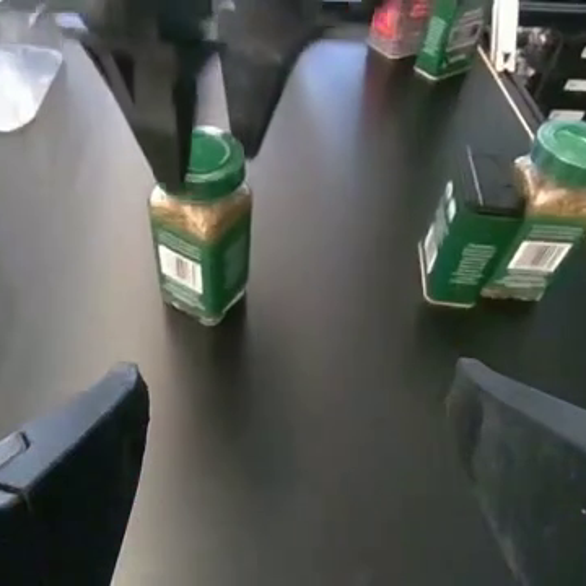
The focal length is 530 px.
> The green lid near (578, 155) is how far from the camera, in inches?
The green lid near (578, 155) sits about 10.5 inches away.
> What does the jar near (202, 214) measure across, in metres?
Approximately 0.051 metres.
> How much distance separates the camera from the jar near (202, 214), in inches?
About 10.0 inches.
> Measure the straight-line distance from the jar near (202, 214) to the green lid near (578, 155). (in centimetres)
Looks like 19.3 centimetres.
